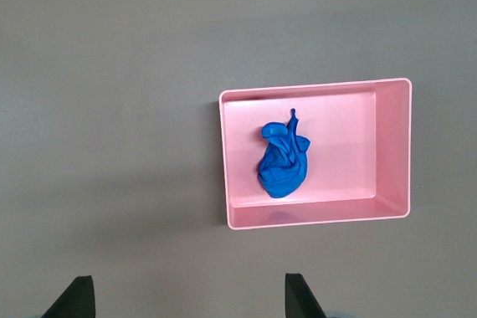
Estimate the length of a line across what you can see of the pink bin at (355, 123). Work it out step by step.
True span ≈ 33.4 cm
Opposite edges: (224, 160), (409, 147)
Span in pixels = sqrt((409 - 224)^2 + (160 - 147)^2) = 185 px
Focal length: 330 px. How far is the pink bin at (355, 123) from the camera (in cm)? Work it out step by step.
Distance from the camera = focal length * true span / span in pixels = 330 * 33.4 / 185 = 59.6 cm
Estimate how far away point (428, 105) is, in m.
0.63
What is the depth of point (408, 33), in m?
0.61
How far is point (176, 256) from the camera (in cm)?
68.5
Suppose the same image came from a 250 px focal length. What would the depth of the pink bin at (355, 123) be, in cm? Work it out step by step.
Distance from the camera = focal length * true span / span in pixels = 250 * 33.4 / 185 = 45.1 cm
